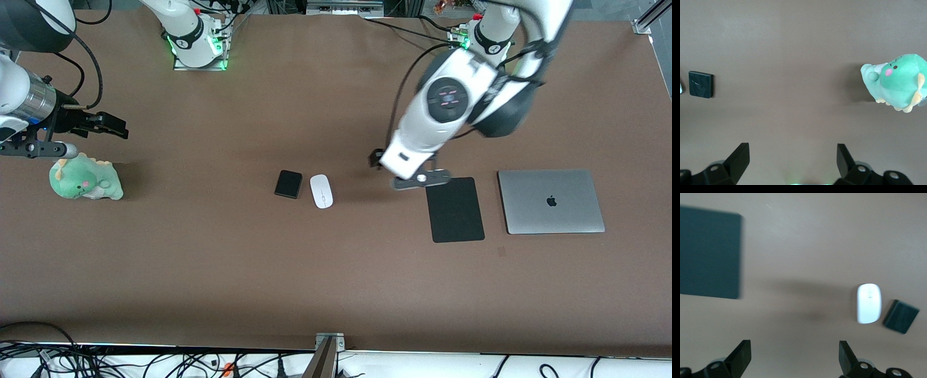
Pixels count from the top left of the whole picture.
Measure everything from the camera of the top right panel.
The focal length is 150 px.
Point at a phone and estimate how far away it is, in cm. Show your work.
Pixel: (701, 84)
Opposite edges: (689, 84), (713, 84)
Size in pixels = 713 − 689 = 24 px
True size ≈ 7.9 cm
Distance = focal length × true size ÷ size in pixels = 150 × 7.9 ÷ 24 = 49.4 cm
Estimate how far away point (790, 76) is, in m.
0.497
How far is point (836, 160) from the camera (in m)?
0.588
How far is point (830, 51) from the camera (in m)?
0.470
